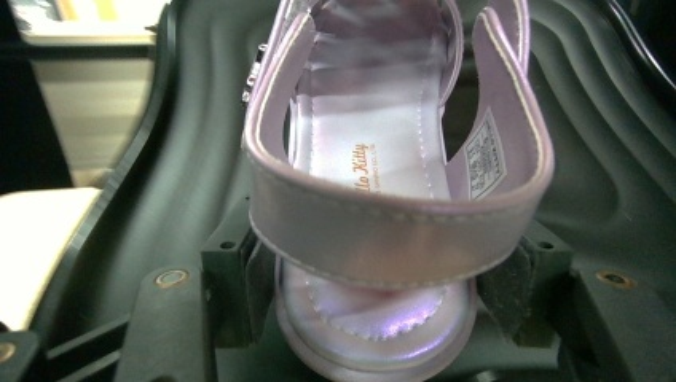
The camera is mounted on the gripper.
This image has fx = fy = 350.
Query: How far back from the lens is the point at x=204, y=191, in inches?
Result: 5.6 inches
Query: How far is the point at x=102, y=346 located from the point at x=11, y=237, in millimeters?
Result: 371 millimeters
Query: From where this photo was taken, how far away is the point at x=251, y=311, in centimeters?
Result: 7.2 centimeters
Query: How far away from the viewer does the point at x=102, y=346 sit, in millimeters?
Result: 63 millimeters
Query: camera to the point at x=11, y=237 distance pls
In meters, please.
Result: 0.323 meters
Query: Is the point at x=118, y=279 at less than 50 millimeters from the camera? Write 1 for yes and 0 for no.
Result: 0
